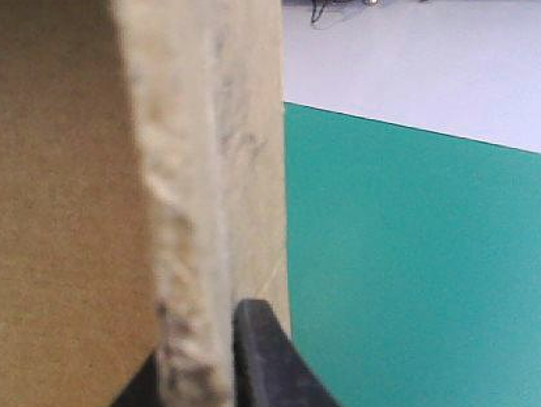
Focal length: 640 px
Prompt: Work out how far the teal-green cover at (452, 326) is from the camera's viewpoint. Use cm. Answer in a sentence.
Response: The teal-green cover at (452, 326) has a depth from the camera of 57.3 centimetres.

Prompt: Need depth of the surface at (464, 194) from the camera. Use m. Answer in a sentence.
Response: From where the picture was taken, the surface at (464, 194) is about 0.661 metres away.

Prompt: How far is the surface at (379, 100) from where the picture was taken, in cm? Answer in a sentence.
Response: The distance between the lens and the surface at (379, 100) is 197.7 centimetres.

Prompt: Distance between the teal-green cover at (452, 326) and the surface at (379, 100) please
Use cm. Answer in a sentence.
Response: Taking depth into account, the teal-green cover at (452, 326) and the surface at (379, 100) are 147.5 centimetres apart.

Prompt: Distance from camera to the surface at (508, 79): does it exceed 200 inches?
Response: no

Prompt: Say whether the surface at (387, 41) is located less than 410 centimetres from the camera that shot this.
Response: yes

